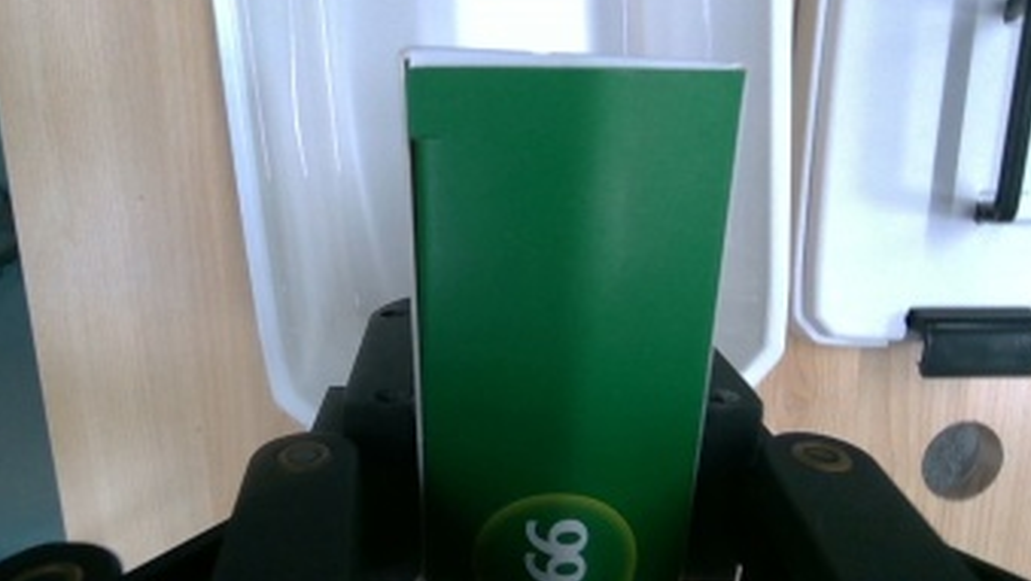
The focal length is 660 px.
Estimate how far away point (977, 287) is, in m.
0.333
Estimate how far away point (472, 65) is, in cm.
6.0
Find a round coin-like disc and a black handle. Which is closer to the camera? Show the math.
Round coin-like disc: pixel (962, 457), depth ~ 38.1 cm
Black handle: pixel (1023, 101), depth ~ 30.4 cm
Compare the depths: 30.4 < 38.1
Closer to the camera: black handle
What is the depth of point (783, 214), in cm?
22.3
